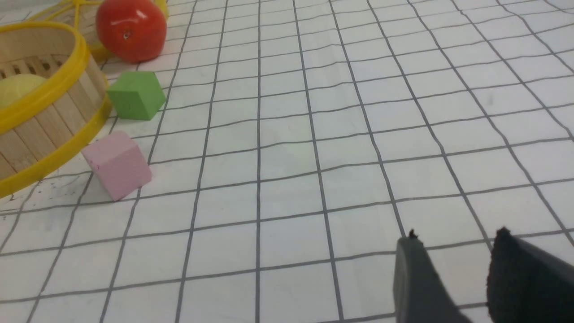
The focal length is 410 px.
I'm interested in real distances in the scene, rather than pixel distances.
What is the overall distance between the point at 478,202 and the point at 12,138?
353mm

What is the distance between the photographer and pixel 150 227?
295 mm

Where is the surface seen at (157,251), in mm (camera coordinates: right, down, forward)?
(-94, 56, 278)

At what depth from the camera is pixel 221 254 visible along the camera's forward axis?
0.882 ft

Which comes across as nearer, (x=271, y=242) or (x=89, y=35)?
(x=271, y=242)

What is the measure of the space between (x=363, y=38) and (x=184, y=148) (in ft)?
0.773

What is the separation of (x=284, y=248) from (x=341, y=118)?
5.55 inches

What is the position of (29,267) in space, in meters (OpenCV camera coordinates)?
(-0.185, 0.068, 0.284)

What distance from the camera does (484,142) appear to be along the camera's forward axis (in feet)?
1.020

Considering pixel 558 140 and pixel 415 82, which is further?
pixel 415 82

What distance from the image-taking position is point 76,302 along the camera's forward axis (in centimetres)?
25.8

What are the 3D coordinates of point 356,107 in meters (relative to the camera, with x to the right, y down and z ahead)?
(0.054, -0.055, 0.365)

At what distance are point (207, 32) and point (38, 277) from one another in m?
0.356

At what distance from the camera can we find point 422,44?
42.7cm

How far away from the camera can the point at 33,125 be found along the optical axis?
333 mm

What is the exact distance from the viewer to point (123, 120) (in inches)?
15.75

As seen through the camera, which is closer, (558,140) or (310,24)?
(558,140)

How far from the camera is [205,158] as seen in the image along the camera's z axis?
1.125ft

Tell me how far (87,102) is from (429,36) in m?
0.350

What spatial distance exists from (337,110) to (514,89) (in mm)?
152

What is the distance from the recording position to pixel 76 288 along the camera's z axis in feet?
0.872

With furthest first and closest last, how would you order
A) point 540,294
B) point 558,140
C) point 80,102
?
1. point 80,102
2. point 558,140
3. point 540,294

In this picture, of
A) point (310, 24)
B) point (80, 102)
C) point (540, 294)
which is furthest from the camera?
point (310, 24)
